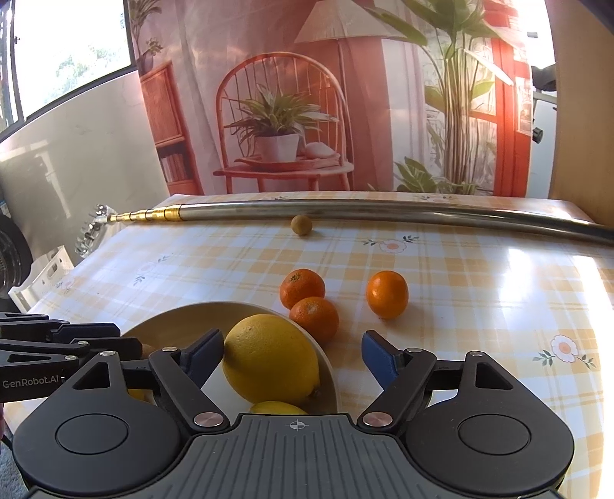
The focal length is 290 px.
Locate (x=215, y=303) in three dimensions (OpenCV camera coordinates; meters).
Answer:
(-0.066, 0.029, 0.233)

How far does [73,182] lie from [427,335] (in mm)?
1503

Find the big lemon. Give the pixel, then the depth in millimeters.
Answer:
(269,358), 130 millimeters

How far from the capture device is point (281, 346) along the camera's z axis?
0.13 meters

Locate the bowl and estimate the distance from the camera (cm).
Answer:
(327,377), 15.4 cm

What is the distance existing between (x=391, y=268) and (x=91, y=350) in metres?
0.27

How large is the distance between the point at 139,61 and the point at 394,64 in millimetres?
884

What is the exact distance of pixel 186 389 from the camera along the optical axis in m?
0.07

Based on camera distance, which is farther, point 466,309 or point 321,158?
point 321,158

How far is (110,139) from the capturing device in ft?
3.37

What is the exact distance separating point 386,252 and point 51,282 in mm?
1223

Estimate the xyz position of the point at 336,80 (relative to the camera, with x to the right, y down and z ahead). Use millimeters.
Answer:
(107, -483, 619)

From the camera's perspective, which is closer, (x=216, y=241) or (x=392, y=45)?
(x=216, y=241)

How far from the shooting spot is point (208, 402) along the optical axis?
0.206 ft

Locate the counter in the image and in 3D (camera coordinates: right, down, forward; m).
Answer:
(480, 307), at (0.164, 0.034, 0.215)

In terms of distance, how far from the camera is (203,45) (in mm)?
650

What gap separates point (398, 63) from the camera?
531 mm

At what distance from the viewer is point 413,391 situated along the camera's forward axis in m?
0.07

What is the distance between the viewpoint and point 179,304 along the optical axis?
28.7 cm

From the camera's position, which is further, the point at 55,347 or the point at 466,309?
the point at 466,309
